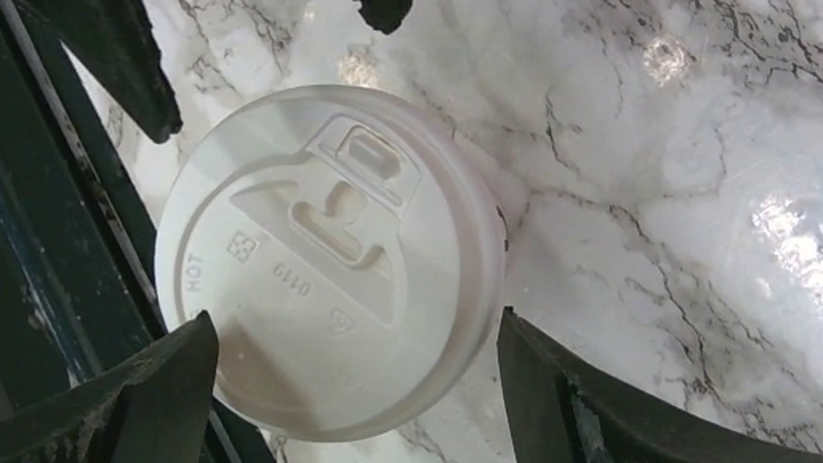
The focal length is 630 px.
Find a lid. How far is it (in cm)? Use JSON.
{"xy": [330, 284], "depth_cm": 14.4}
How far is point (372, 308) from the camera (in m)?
0.14
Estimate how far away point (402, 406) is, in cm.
14.3
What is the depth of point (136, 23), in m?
0.10
